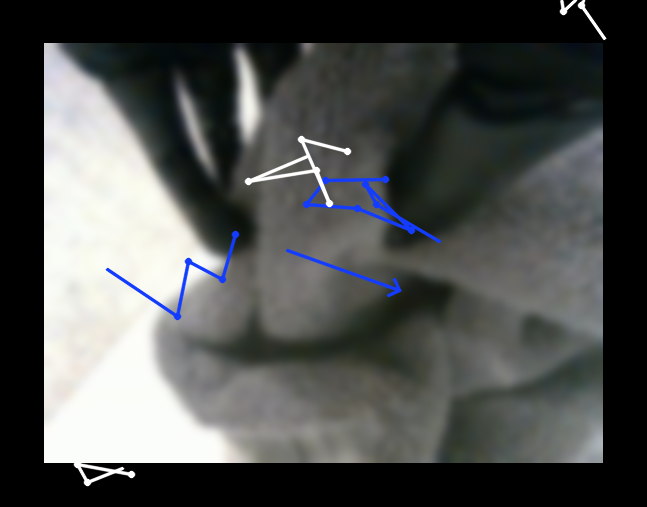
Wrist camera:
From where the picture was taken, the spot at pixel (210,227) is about 11 cm away.
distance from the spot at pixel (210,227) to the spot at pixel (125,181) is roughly 51 cm
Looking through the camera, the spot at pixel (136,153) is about 53 cm away.
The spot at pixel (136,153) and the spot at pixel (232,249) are 52 cm apart.
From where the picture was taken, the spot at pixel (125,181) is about 52 cm away.
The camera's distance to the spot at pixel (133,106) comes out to 10 cm.
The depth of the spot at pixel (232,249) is 11 cm.
